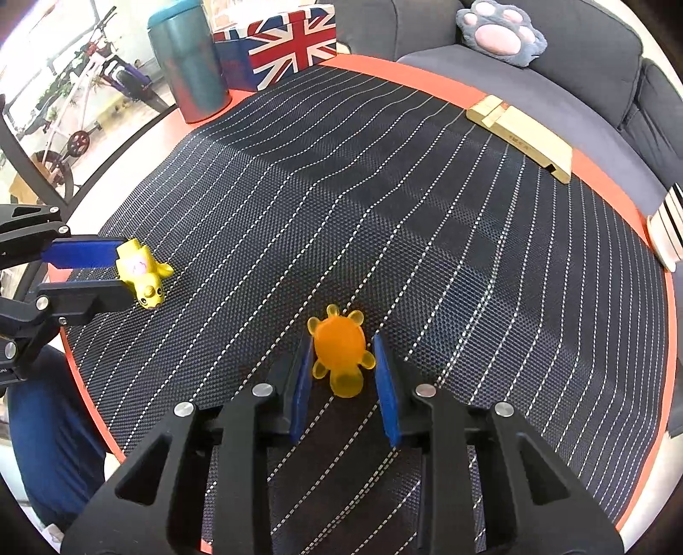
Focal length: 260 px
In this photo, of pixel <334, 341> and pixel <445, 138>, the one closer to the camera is pixel <334, 341>.
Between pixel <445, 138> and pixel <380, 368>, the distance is 20.5 cm.
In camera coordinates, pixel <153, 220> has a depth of 17.1 cm.
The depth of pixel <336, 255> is 14.7 cm.
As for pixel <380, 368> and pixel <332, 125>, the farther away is pixel <332, 125>.
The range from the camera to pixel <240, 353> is 12.8 cm.
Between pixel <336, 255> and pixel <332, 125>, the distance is 13.7 cm.
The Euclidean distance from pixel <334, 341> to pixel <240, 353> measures 5.3 cm.
